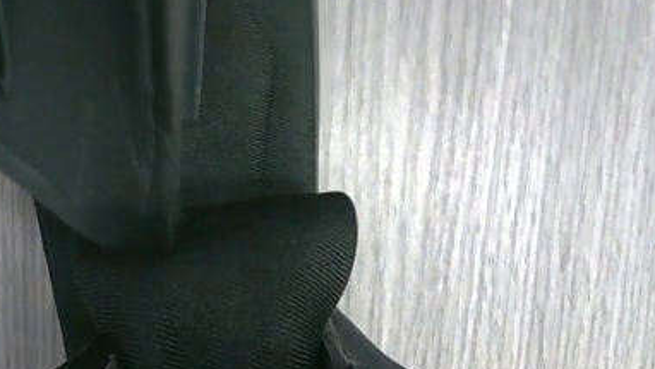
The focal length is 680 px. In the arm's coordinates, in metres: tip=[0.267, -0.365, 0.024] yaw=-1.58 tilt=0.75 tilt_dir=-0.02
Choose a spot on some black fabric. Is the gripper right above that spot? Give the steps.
Black fabric: at (216, 320)
Spot straight below the gripper: (235, 312)
Error right in the picture ≈ -0.004 m
Error up in the picture ≈ 0.004 m
Picture right, in the arm's axes = (cos(yaw), sin(yaw)) = (cos(-1.58), sin(-1.58)) = (-0.009, -1.000)
Picture up, in the arm's axes = (-sin(yaw), cos(yaw)) = (1.000, -0.009)
Move = error right · picture right + error up · picture up = -0.004 · (-0.009, -1.000) + 0.004 · (1.000, -0.009) = (0.004, 0.004) m
Target = tip + move = (0.267, -0.365) + (0.004, 0.004) = (0.271, -0.361) m
Length of the move = √(0.004² + 0.004²) = 0.006 m
Lined up (within 0.02 m)? 0.006 < 0.02, so yes
